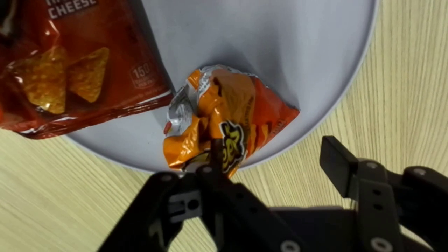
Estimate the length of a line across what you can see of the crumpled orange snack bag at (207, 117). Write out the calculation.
True size ≈ 7.2 cm
Edges: (177, 93), (253, 153)
Apparent size = √((253 − 177)² + (153 − 93)²) = 97 px
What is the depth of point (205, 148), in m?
0.164
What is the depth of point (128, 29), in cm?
16.5
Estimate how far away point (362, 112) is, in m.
0.234
